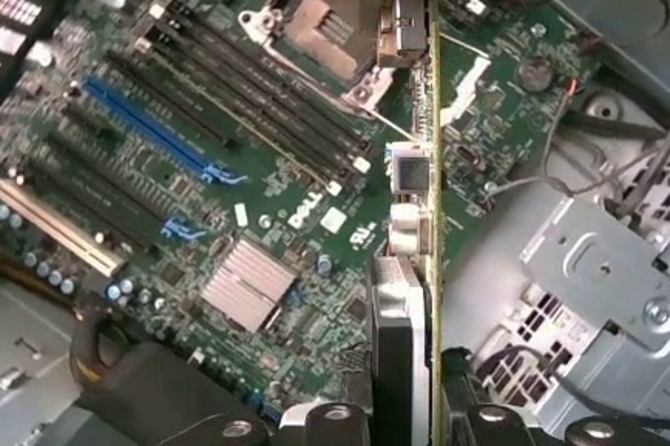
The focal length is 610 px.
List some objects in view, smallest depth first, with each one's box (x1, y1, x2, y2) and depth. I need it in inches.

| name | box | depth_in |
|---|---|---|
| black cable | [69, 299, 130, 386] | 12.2 |
| black cable | [562, 111, 665, 142] | 15.3 |

